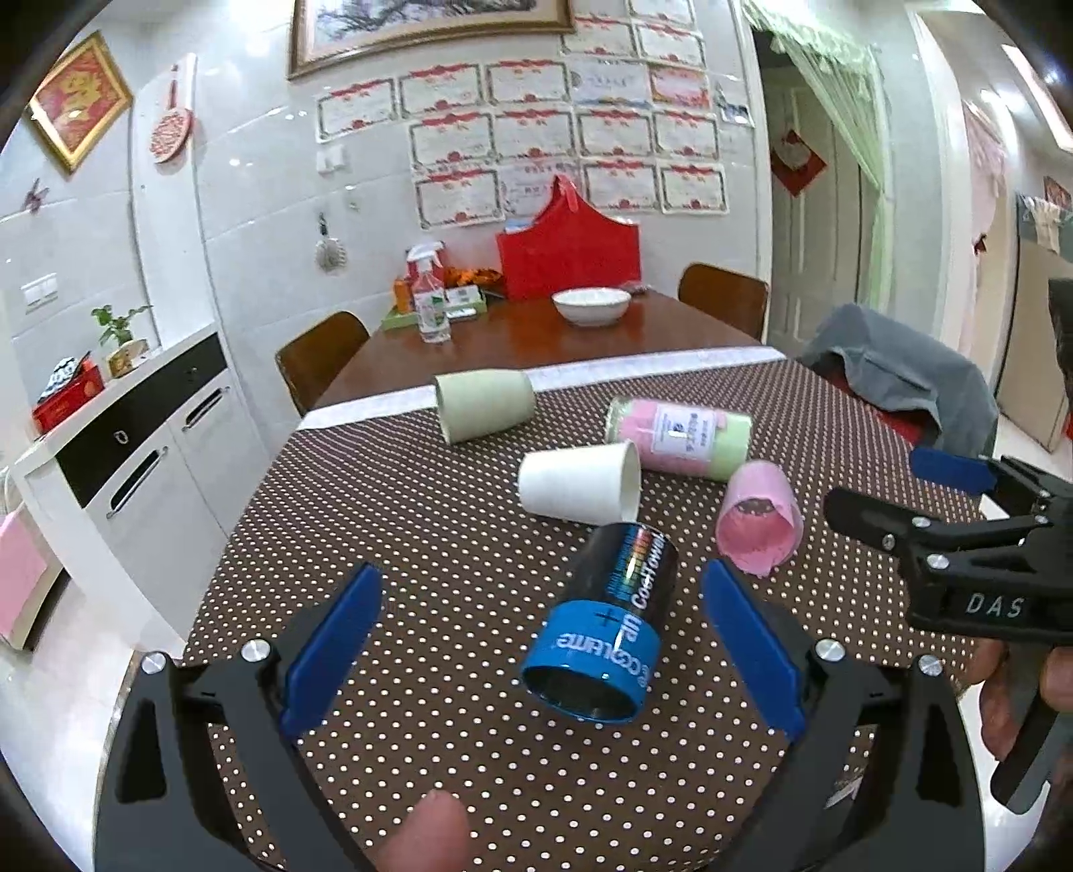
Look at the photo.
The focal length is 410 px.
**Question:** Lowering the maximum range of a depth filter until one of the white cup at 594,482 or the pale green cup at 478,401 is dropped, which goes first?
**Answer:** The pale green cup.

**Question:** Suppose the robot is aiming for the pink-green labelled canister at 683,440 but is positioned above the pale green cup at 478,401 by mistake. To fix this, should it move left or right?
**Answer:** Right.

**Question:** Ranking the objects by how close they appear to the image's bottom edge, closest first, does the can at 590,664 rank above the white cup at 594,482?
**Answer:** Yes.

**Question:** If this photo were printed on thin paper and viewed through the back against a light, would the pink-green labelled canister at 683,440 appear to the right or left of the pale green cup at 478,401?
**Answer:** Left.

